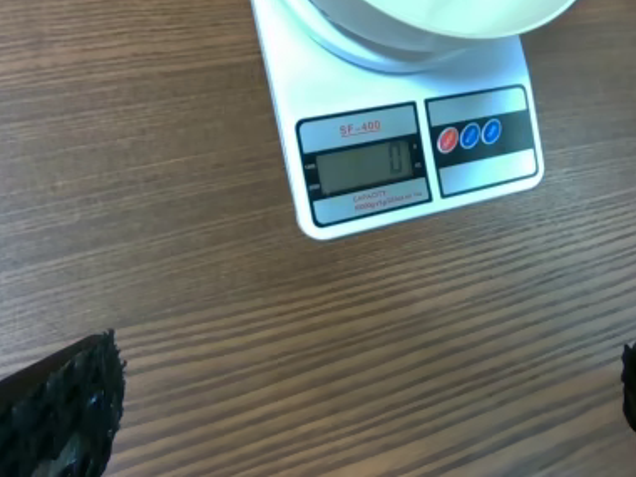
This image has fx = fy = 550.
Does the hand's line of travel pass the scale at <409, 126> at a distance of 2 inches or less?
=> yes
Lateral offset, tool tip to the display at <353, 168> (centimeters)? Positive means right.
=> -1.6
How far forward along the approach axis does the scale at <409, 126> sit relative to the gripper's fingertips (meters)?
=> 0.205
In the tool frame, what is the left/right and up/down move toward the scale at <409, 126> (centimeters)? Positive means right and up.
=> [1.3, -3.2]
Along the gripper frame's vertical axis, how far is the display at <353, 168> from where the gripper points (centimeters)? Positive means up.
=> -4.7
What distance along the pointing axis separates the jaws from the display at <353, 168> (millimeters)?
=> 184
